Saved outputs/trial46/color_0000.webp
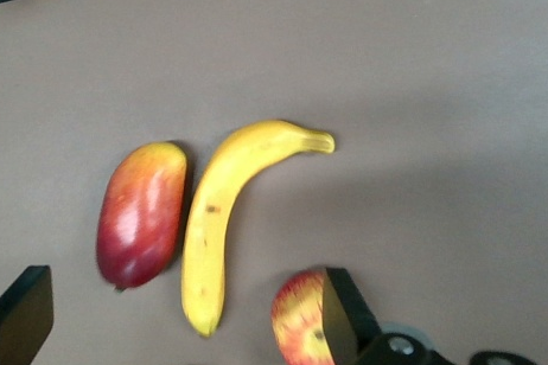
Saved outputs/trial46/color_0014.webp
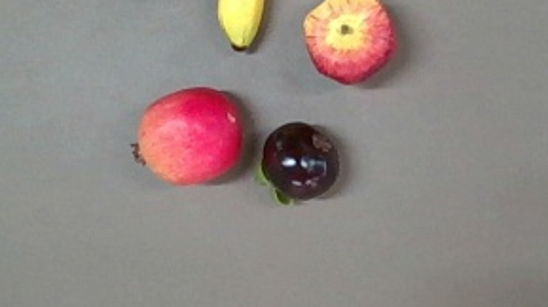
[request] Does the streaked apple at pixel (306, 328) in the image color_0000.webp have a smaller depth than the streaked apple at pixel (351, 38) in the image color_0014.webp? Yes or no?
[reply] yes
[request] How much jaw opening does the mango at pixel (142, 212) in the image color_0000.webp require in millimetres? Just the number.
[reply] 63
